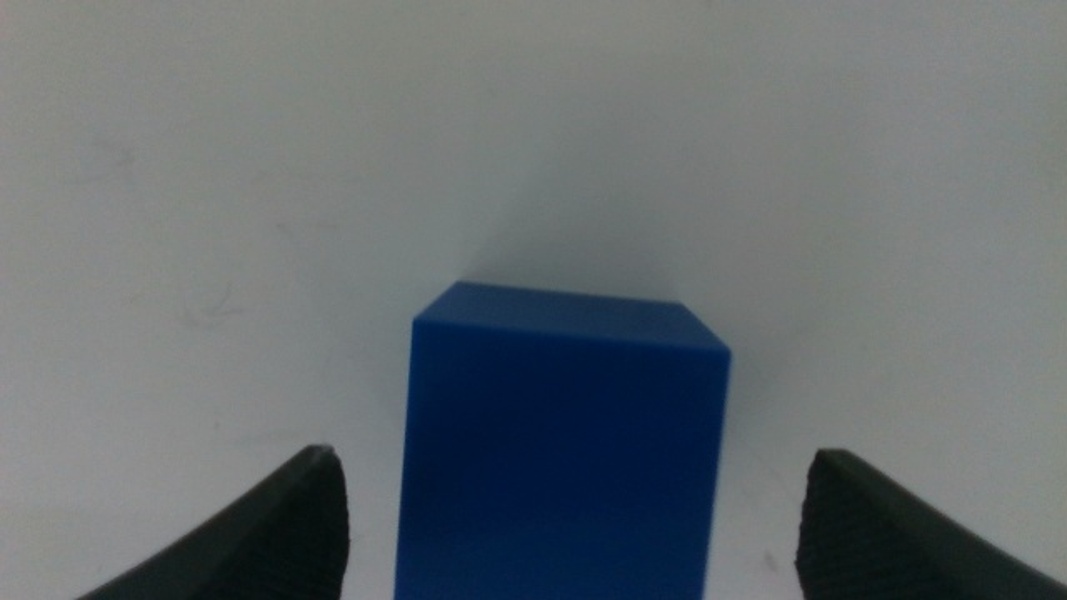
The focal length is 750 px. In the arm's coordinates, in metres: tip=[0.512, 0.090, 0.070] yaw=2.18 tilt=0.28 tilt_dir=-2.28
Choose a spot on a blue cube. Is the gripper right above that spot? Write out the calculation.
Blue cube: at (564, 437)
Going straight down, the gripper lands at: (577, 461)
Gap right in the picture ≈ -0.002 m
Gap up in the picture ≈ 0.004 m
Picture right, in the arm's axes = (cos(yaw), sin(yaw)) = (cos(2.18), sin(2.18)) = (-0.572, 0.820)
Picture up, in the arm's axes = (-sin(yaw), cos(yaw)) = (-0.820, -0.572)
Move = gap right * picture right + gap up * picture up = -0.002 * (-0.572, 0.820) + 0.004 * (-0.820, -0.572) = (-0.002, -0.004) m
Goal = tip + move = (0.512, 0.090) + (-0.002, -0.004) = (0.510, 0.086) m
Distance to move = sqrt((-0.002)^2 + (-0.004)^2) = 0.004 m
Lined up (within 0.02 m)? 0.004 < 0.02, so yes
